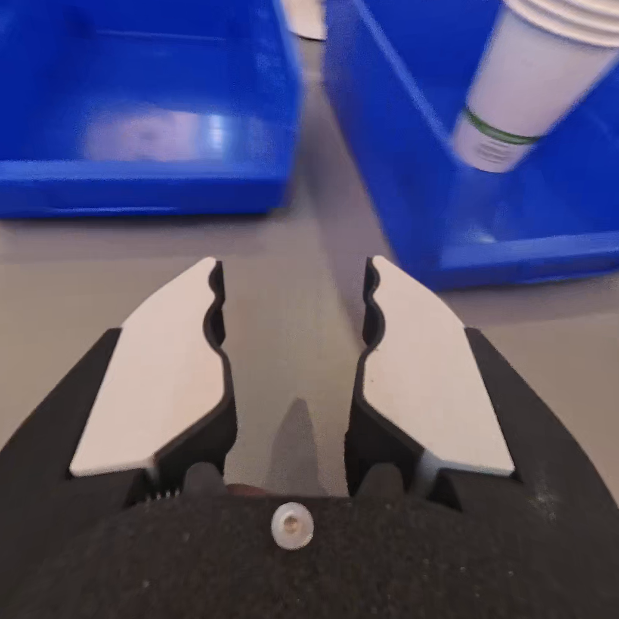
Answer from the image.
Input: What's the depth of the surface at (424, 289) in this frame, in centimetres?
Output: Around 10.6 cm.
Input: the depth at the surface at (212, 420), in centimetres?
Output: Around 6.9 cm.
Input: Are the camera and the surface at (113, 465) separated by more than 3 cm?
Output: Yes.
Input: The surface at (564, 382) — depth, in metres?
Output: Around 0.221 m.
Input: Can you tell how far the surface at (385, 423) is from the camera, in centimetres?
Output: Around 7.0 cm.
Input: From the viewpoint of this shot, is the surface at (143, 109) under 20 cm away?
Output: No.
